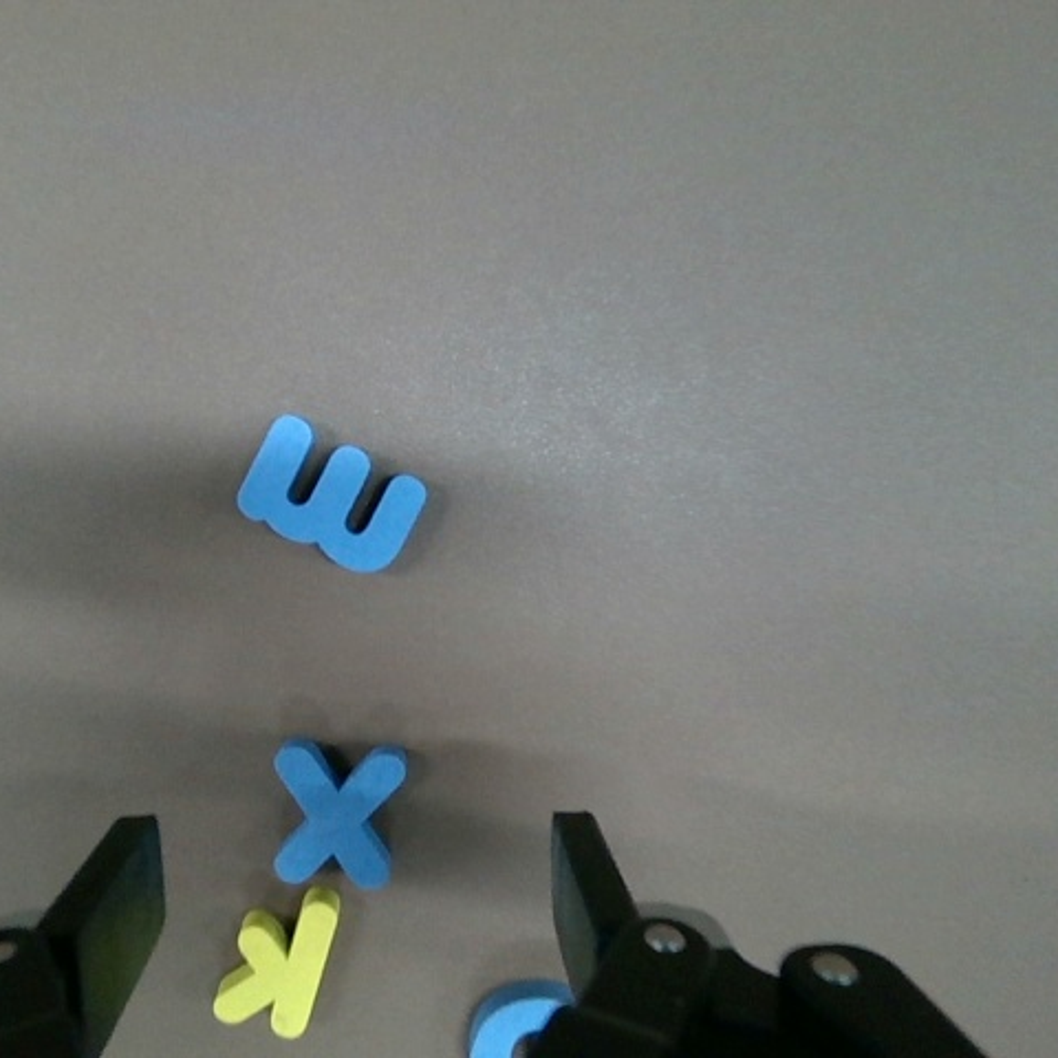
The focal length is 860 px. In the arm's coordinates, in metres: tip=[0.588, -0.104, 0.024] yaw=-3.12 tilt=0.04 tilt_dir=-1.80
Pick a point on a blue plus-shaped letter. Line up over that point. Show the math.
Blue plus-shaped letter: pixel (336, 832)
Where the gripper would land: (361, 792)
Offset right in the image ≈ -0.006 m
Offset up in the image ≈ -0.009 m
Image right, in the arm's axes = (cos(yaw), sin(yaw)) = (cos(-3.12), sin(-3.12)) = (-1.000, -0.022)
Image up, in the arm's axes = (-sin(yaw), cos(yaw)) = (0.022, -1.000)
Move = offset right × image right + offset up × image up = -0.006 × (-1.000, -0.022) + (-0.009) × (0.022, -1.000) = (0.006, 0.009) m
Target = tip + move = (0.588, -0.104) + (0.006, 0.009) = (0.594, -0.095) m
Length of the move = √(0.006² + 0.009²) = 0.011 m
Lined up before moving (within 0.02 m)? 0.011 < 0.02, so yes
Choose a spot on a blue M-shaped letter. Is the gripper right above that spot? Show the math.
Blue M-shaped letter: pixel (316, 519)
Where the gripper would land: (361, 792)
Offset right in the image ≈ -0.009 m
Offset up in the image ≈ 0.061 m
Image right, in the arm's axes = (cos(yaw), sin(yaw)) = (cos(-3.12), sin(-3.12)) = (-1.000, -0.022)
Image up, in the arm's axes = (-sin(yaw), cos(yaw)) = (0.022, -1.000)
Move = offset right × image right + offset up × image up = -0.009 × (-1.000, -0.022) + 0.061 × (0.022, -1.000) = (0.010, -0.061) m
Target = tip + move = (0.588, -0.104) + (0.010, -0.061) = (0.598, -0.165) m
Length of the move = √(0.010² + (-0.061)²) = 0.062 m
Lined up (within 0.02 m)? 0.062 ≥ 0.02, so no
